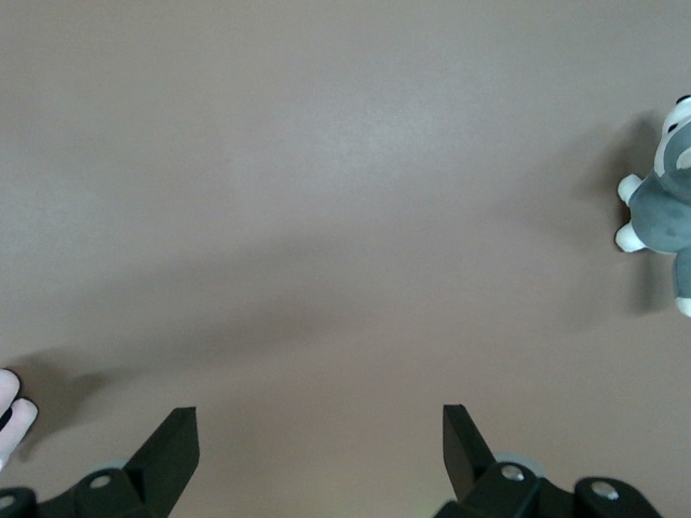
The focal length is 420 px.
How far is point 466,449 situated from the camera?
118 millimetres

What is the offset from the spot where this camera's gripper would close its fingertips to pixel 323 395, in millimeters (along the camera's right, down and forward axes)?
(-26, 143, 462)

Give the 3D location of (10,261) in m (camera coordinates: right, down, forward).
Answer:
(-0.454, 0.001, 0.556)

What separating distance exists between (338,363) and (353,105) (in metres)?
0.365

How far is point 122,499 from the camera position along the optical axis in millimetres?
96

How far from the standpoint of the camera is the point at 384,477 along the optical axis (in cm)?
66.0

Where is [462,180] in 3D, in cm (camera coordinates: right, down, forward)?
(16.0, -11.2, 58.3)

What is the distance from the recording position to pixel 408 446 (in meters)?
0.652

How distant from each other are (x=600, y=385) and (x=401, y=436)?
0.327 metres

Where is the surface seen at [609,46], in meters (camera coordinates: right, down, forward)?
(0.355, -0.291, 0.563)

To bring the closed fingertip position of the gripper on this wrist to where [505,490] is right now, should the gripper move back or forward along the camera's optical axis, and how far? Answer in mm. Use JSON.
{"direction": "back", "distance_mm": 66}

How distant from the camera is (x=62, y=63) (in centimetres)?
51.8

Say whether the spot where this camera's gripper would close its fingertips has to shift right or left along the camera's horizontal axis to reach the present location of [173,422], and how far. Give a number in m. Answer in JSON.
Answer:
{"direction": "left", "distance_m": 0.046}

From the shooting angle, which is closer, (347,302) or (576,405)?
(347,302)

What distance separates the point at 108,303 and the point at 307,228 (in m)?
0.296

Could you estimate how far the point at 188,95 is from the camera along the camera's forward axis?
0.537 meters

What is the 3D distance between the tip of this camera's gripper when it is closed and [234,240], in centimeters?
44.5

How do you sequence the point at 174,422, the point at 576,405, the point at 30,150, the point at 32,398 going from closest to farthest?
the point at 174,422 < the point at 30,150 < the point at 32,398 < the point at 576,405

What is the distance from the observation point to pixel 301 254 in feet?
1.921

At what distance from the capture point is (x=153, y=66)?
0.528m

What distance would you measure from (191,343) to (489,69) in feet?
1.840

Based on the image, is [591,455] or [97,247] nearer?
[97,247]

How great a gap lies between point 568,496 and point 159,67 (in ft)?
1.975

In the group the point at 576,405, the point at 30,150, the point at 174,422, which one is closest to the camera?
the point at 174,422

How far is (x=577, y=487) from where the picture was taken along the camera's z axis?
9.9cm

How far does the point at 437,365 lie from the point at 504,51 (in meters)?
0.451

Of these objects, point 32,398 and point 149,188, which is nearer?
point 149,188
